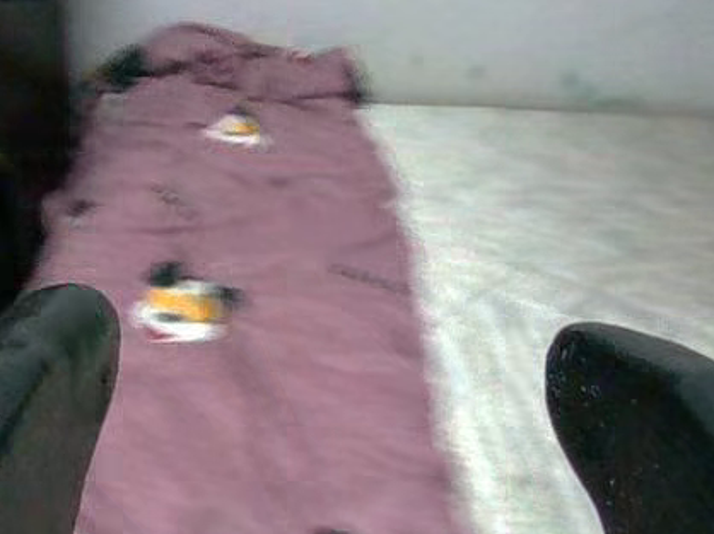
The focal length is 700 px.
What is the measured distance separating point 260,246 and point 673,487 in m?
0.746

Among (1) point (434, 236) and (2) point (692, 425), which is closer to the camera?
(2) point (692, 425)

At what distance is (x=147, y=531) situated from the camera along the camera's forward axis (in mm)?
453

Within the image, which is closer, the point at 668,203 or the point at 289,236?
the point at 289,236

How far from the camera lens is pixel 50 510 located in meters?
0.074

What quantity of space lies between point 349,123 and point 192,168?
0.307 m

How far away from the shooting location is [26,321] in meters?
0.081

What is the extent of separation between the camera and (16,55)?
3.187ft

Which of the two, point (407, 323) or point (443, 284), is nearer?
point (407, 323)

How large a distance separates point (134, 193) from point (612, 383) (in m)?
0.852

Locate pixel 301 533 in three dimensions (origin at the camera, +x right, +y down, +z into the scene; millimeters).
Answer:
(-38, 181, 463)

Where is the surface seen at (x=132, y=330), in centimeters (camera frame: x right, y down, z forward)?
(-22.1, 6.2, 66.4)

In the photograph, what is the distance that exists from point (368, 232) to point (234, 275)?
0.189 m

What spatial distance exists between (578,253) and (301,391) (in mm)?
465

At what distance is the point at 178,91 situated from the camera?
3.748ft

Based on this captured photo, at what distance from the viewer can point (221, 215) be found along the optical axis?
862 mm

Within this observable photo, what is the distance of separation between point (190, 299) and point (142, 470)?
0.233 metres

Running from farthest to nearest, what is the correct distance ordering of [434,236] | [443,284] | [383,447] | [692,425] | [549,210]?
[549,210] > [434,236] > [443,284] > [383,447] > [692,425]

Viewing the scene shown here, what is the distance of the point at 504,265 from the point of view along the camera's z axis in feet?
2.839

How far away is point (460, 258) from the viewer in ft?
2.851

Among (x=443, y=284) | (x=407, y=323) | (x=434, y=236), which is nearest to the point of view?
(x=407, y=323)

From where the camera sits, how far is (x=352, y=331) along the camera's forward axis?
0.681 m

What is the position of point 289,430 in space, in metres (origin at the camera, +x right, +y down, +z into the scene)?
(-0.055, 0.133, 0.555)
